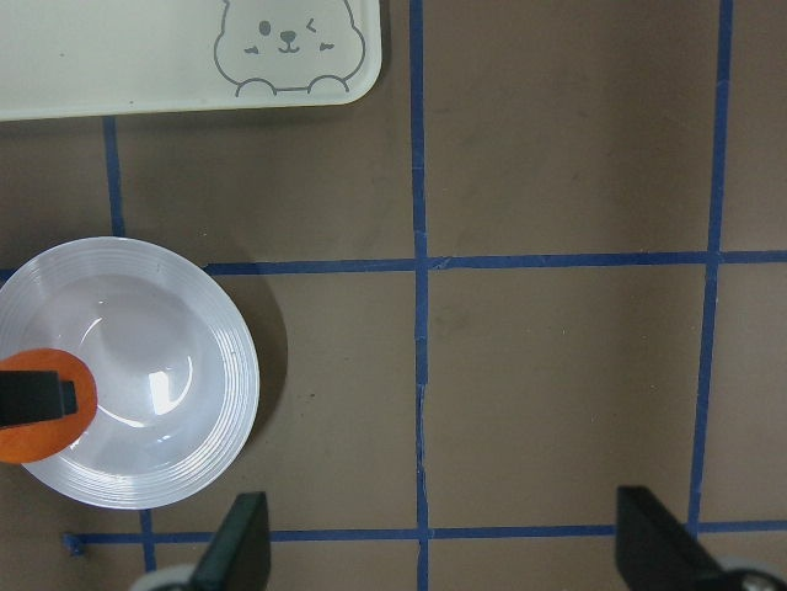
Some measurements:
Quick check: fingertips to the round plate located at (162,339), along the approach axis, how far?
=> 31 centimetres.
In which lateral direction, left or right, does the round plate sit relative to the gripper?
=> Left.
